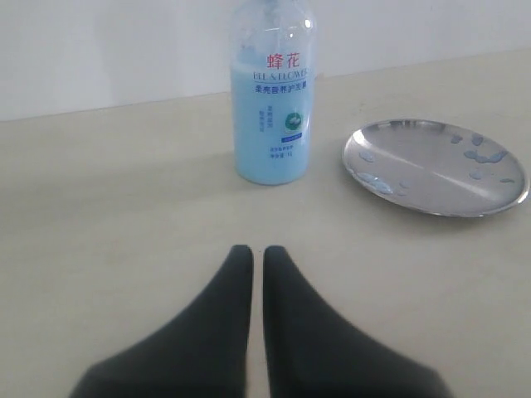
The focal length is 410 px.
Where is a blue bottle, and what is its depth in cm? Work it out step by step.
Position in the image: (274, 99)
Edges: (231, 91), (313, 93)
Size in pixels = sqrt((313 - 231)**2 + (93 - 91)**2) = 82 px
Actual size ~ 8.4 cm
Depth = focal length * actual size / size in pixels = 410 * 8.4 / 82 = 42.0 cm
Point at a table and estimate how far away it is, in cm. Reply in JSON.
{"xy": [100, 215], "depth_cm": 41.9}
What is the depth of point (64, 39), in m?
0.554
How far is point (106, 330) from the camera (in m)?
0.308
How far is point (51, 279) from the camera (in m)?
0.351
